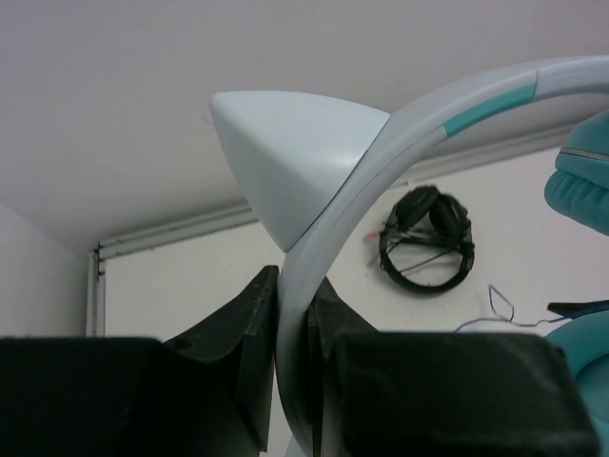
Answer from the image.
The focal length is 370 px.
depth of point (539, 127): 31.2 inches
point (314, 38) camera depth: 20.3 inches
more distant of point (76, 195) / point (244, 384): point (76, 195)
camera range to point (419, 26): 21.1 inches
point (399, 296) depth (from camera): 24.9 inches
